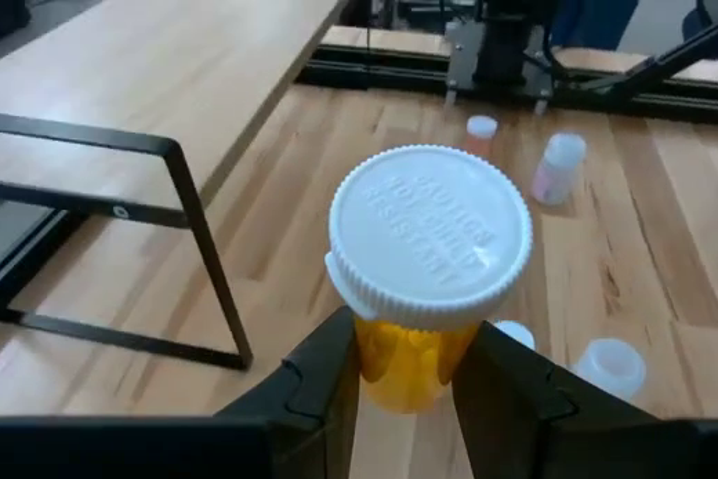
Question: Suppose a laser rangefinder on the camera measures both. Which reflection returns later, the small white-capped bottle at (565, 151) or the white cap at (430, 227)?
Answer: the small white-capped bottle

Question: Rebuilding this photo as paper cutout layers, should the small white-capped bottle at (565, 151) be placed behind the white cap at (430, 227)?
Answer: yes

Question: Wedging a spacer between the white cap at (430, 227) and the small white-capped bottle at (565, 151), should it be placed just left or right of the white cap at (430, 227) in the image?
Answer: right

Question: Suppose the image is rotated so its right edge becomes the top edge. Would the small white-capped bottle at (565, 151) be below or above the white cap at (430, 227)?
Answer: above

